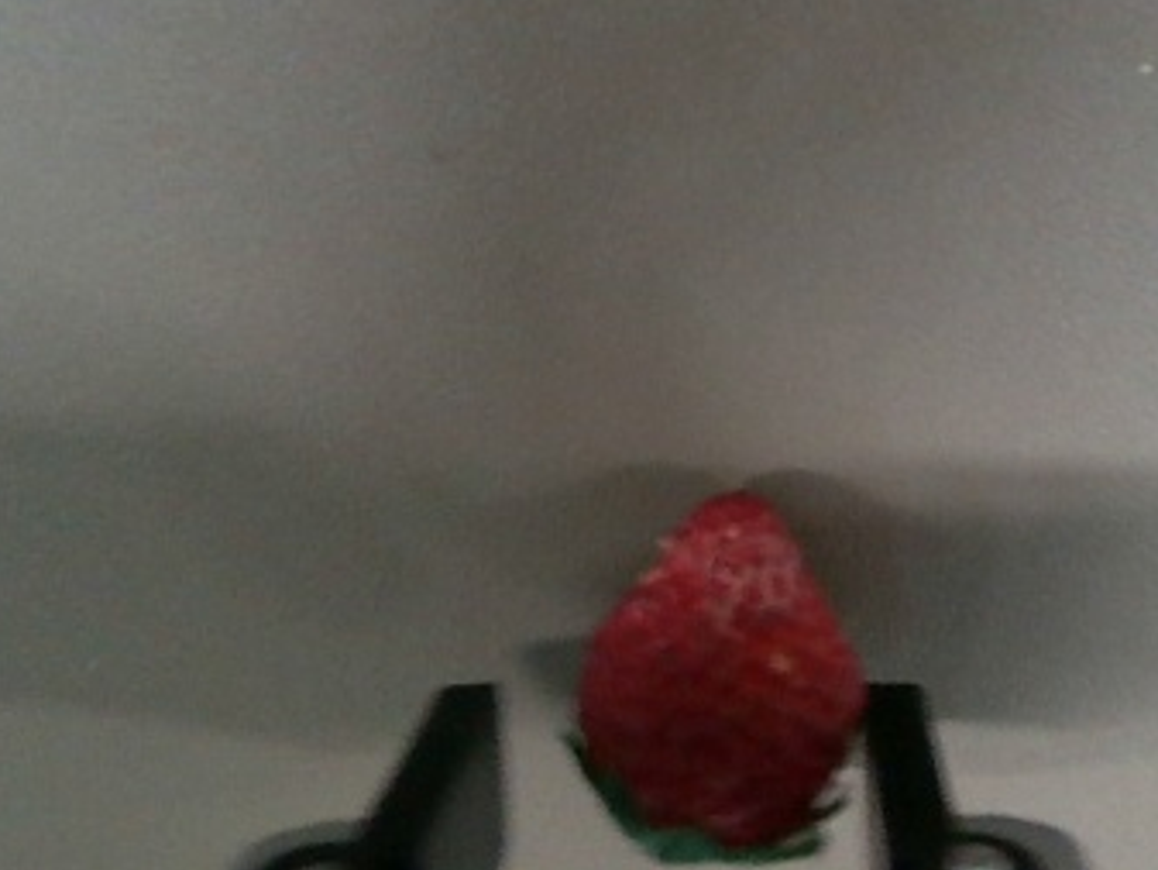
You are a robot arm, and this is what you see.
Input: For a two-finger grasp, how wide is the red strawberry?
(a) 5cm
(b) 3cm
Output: b
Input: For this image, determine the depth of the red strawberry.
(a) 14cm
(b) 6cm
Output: a
